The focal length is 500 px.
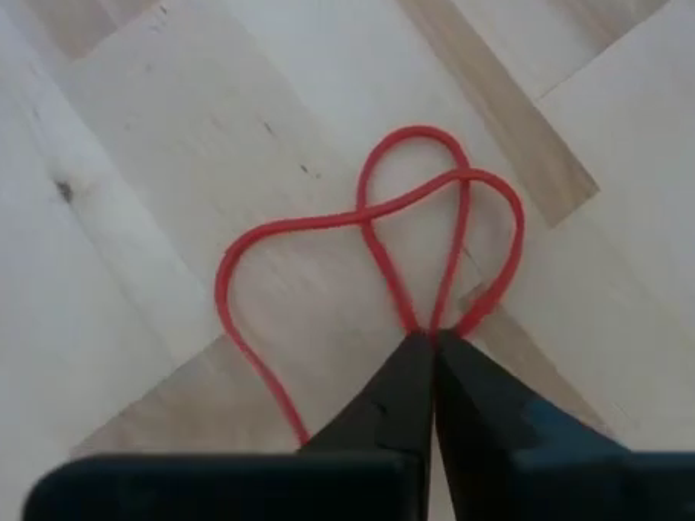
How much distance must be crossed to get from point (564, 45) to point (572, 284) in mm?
57

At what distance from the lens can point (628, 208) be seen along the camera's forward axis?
109mm

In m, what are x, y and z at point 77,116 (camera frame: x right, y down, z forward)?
(-0.063, -0.034, 0.121)

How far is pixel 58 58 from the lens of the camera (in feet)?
0.403

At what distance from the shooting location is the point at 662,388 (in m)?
0.105

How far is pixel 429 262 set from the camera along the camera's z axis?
112 mm

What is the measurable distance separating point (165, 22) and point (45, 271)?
6.5cm

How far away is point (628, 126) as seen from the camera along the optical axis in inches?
4.35

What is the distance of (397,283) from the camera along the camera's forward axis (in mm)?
111

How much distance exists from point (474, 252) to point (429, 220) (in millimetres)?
12

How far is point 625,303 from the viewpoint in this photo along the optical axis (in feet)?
0.352

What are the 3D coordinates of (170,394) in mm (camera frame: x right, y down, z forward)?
(-39, 30, 114)

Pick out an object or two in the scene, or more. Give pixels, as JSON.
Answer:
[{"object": "red rubber band", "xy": [373, 248]}]

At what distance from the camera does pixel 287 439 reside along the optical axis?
0.111 metres

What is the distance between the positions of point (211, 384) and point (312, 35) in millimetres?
84
